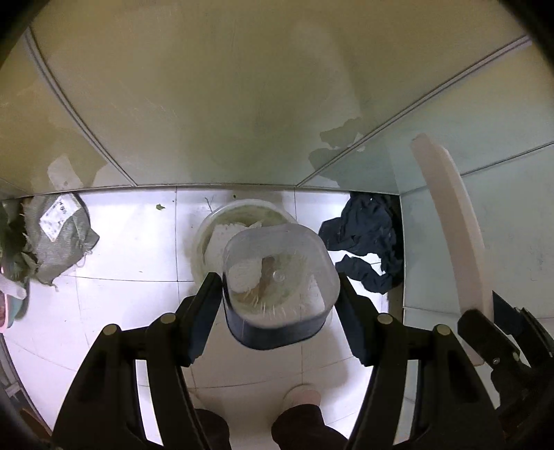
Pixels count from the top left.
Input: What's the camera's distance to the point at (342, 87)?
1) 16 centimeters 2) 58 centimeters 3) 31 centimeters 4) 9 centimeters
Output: 1) 16 centimeters
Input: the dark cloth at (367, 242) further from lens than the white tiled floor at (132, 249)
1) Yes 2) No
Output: 1) Yes
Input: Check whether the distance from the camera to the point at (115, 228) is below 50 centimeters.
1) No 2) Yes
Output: 2) Yes
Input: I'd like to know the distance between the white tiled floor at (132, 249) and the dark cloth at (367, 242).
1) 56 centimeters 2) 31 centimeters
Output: 1) 56 centimeters
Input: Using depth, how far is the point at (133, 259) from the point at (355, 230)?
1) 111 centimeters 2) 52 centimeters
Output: 2) 52 centimeters
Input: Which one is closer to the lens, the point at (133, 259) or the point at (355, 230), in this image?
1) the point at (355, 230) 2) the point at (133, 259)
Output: 2) the point at (133, 259)
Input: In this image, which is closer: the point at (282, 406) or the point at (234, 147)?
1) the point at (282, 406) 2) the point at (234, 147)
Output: 2) the point at (234, 147)
